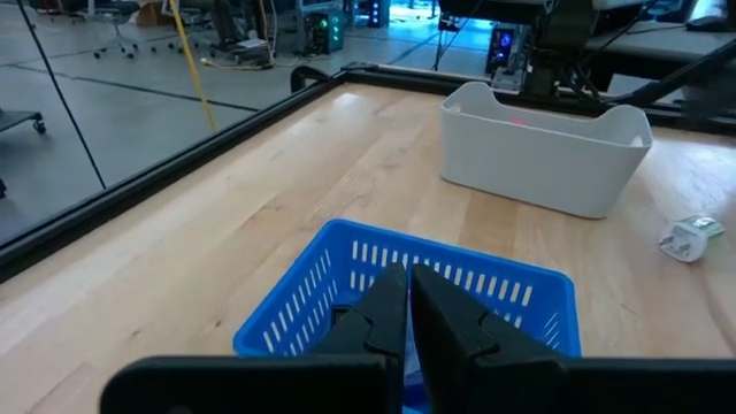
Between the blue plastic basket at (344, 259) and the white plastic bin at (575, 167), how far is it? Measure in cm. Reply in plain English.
The distance from the white plastic bin at (575, 167) to the blue plastic basket at (344, 259) is 24.3 cm.

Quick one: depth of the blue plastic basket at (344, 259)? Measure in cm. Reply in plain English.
The range from the camera to the blue plastic basket at (344, 259) is 26.7 cm.

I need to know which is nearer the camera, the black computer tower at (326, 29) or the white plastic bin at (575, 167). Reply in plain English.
Out of the black computer tower at (326, 29) and the white plastic bin at (575, 167), closest to the camera is the white plastic bin.

